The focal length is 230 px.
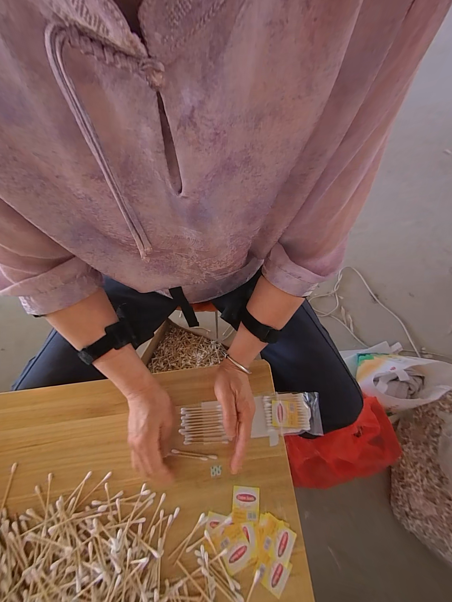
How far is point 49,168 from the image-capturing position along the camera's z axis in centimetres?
16.9

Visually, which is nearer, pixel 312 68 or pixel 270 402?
pixel 312 68

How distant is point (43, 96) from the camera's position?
0.432ft

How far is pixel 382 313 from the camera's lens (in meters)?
1.021

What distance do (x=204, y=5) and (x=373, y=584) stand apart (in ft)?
3.797

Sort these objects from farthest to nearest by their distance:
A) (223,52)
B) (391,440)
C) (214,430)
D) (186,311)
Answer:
(391,440) → (186,311) → (214,430) → (223,52)

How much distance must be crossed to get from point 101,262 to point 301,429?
15.47 inches

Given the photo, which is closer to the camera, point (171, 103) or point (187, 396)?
point (171, 103)

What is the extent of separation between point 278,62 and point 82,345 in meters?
0.343

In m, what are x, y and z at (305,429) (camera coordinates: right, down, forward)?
(0.134, 0.215, 0.382)

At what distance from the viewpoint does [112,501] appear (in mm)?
333

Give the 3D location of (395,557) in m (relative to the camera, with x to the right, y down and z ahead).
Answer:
(0.496, 0.752, 0.669)

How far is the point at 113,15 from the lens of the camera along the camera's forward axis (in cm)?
9.9

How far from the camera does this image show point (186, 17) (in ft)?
0.356

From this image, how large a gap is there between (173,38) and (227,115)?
0.142ft

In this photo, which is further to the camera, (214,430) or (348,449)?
(348,449)

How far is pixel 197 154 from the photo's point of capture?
0.155 meters

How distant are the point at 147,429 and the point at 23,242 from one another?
26.3cm

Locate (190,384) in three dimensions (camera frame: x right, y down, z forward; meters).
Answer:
(-0.065, 0.150, 0.410)

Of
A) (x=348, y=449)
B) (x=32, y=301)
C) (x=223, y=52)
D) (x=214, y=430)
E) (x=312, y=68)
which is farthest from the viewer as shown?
(x=348, y=449)

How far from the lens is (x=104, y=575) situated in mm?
289

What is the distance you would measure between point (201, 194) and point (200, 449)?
1.232 feet

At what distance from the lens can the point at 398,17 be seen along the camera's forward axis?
131mm
